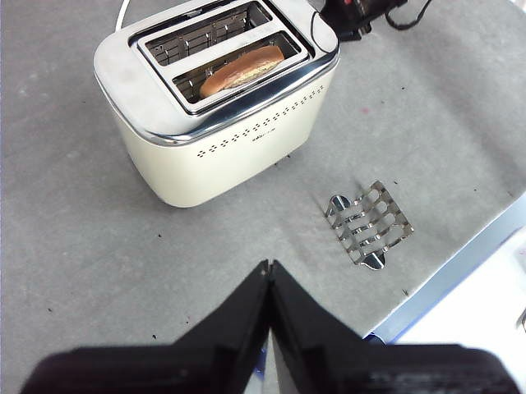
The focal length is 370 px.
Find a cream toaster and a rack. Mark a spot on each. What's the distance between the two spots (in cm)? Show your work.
Cream toaster: pixel (214, 123), depth ≈ 35.1 cm
Rack: pixel (367, 224), depth ≈ 52.6 cm
Offset across the image ≈ 21.8 cm
Depth offset = 52.6 - 35.1 = 17.5 cm
Total distance = √(offset across the image² + depth offset²) = √(21.8² + 17.5²) = 28.0 cm
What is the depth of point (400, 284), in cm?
50.0
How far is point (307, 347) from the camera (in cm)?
7.1
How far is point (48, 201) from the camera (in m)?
0.485
